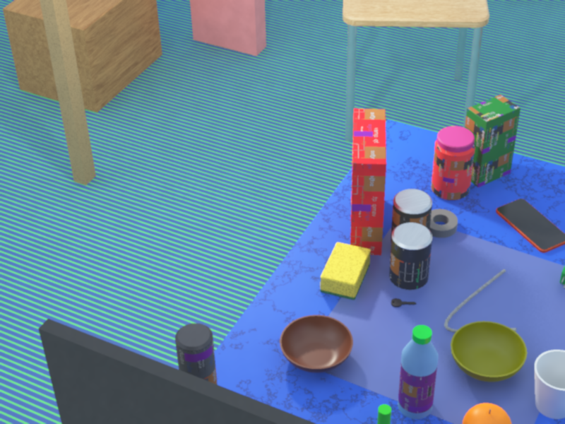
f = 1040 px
The estimated depth of the point at (x=8, y=16) from the camera is 3.49 m.
Checking the jar at (x=453, y=163) against the point at (x=416, y=375), the one with less depth is the point at (x=416, y=375).
Out of the bowl at (x=488, y=350) and the box at (x=492, y=138), the one further from the camera is the box.
The range from the camera to the can at (x=410, y=256) is 1.88 m.
The distance between the lens and the point at (x=330, y=278) is 1.91 m.
